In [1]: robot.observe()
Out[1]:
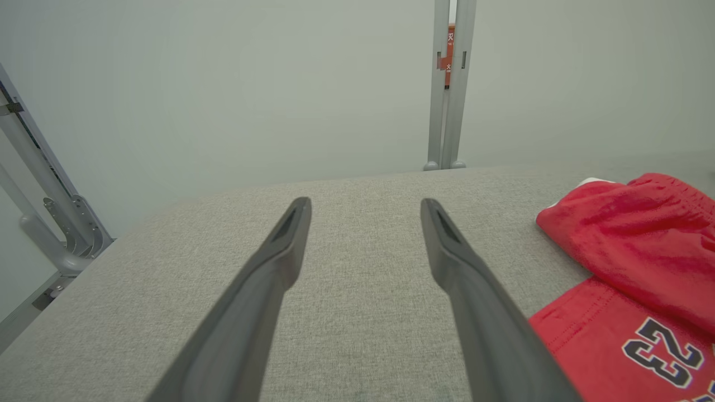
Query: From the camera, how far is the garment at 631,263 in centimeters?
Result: 18.5
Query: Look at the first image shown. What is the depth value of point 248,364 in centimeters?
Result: 5.7
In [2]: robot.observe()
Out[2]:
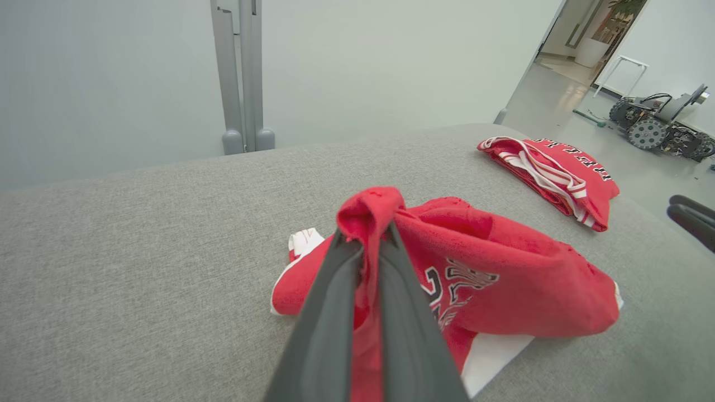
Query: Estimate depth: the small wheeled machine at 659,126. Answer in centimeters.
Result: 218.7
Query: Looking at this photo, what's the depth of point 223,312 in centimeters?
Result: 17.8
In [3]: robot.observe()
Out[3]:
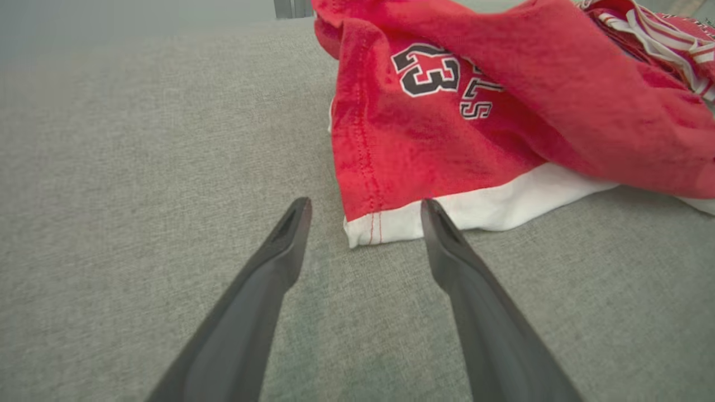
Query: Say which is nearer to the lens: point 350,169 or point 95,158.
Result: point 350,169
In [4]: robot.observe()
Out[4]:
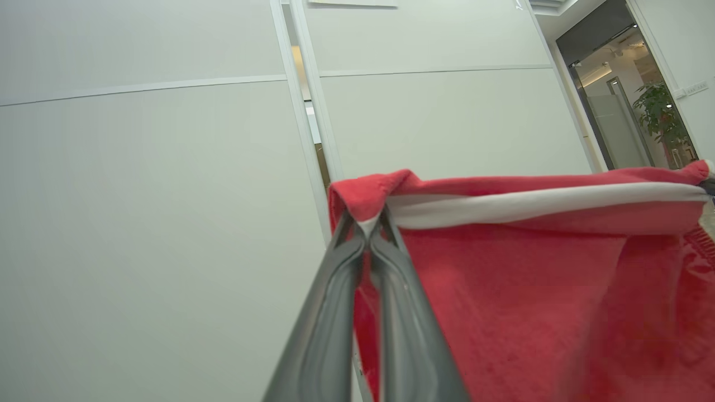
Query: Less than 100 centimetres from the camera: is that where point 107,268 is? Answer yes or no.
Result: Yes
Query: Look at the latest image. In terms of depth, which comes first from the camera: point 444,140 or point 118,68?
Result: point 118,68
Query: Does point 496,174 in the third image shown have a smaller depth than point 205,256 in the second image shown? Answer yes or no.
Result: Yes
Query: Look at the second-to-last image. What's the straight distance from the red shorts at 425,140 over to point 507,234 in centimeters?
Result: 6.9
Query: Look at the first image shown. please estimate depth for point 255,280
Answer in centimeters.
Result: 6.8
